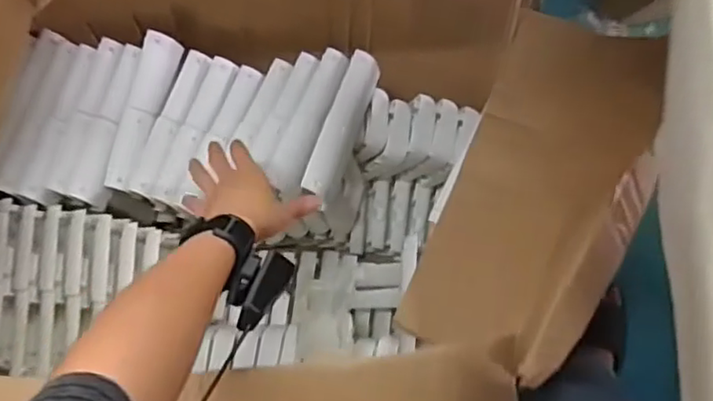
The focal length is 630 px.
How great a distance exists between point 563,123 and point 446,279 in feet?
0.717

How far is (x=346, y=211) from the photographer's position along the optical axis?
92.8cm

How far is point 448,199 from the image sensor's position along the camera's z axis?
744 mm

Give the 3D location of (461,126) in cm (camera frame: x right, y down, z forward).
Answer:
(14.2, -9.9, 84.7)

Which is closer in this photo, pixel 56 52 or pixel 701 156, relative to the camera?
pixel 701 156

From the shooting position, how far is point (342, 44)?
2.975 feet

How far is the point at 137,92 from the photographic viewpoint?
2.598 ft

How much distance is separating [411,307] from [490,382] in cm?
15.2

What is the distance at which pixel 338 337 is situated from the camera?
0.767 m

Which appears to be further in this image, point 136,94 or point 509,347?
point 136,94

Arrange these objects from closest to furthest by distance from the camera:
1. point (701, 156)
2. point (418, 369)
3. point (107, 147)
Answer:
1. point (701, 156)
2. point (418, 369)
3. point (107, 147)

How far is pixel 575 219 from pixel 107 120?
56.6cm

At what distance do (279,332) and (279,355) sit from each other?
33 millimetres

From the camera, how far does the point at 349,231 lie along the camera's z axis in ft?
3.057

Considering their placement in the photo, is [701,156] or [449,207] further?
[449,207]

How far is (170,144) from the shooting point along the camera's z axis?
0.793 metres

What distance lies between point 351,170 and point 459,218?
0.234m

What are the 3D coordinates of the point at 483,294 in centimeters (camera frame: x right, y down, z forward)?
(14.1, 10.4, 69.4)

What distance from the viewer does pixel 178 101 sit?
809mm

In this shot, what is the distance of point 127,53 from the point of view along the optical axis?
2.590ft

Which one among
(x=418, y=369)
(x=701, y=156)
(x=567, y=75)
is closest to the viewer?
(x=701, y=156)

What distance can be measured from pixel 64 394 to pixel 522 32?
2.025ft

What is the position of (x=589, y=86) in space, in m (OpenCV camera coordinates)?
(0.254, -0.124, 0.682)
